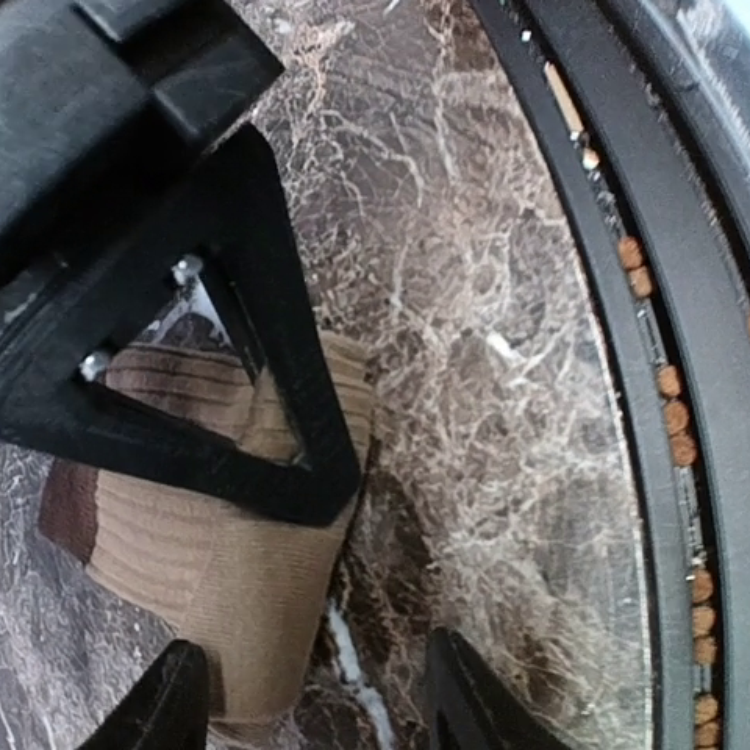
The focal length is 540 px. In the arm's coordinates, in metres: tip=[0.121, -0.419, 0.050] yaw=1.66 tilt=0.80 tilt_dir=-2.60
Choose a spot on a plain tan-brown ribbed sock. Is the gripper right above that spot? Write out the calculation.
Plain tan-brown ribbed sock: pixel (239, 578)
Spot straight below the gripper: (380, 621)
Offset right in the picture ~ -0.022 m
Offset up in the picture ~ 0.014 m
Picture right, in the arm's axes = (cos(yaw), sin(yaw)) = (cos(1.66), sin(1.66)) = (-0.089, 0.996)
Picture up, in the arm's axes = (-sin(yaw), cos(yaw)) = (-0.996, -0.089)
Move = offset right * picture right + offset up * picture up = -0.022 * (-0.089, 0.996) + 0.014 * (-0.996, -0.089) = (-0.012, -0.023) m
Target = tip + move = (0.121, -0.419) + (-0.012, -0.023) = (0.109, -0.442) m
Length of the move = sqrt((-0.012)**2 + (-0.023)**2) = 0.026 m
Lined up (within 0.02 m)? 0.026 >= 0.02, so no
